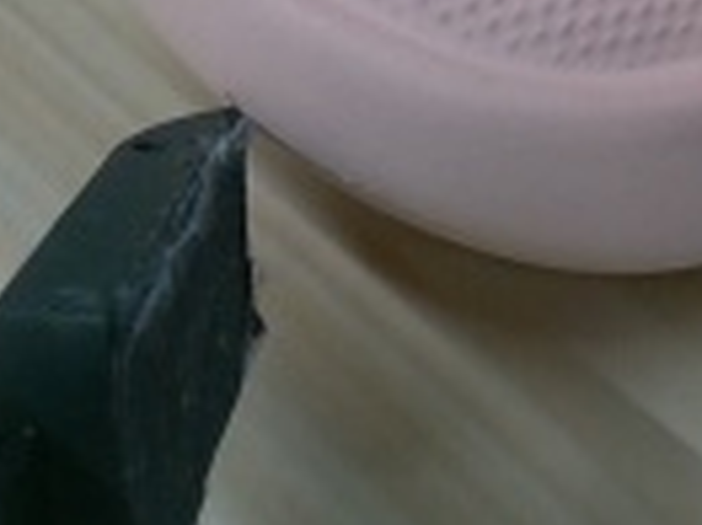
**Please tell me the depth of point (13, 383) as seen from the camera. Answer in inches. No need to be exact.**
About 3 inches.

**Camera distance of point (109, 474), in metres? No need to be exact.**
About 0.07 metres.

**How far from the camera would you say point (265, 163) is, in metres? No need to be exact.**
About 0.14 metres.

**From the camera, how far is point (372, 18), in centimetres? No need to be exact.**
About 9 centimetres.

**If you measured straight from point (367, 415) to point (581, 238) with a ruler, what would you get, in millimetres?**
About 40 millimetres.

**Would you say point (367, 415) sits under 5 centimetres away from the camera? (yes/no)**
No.

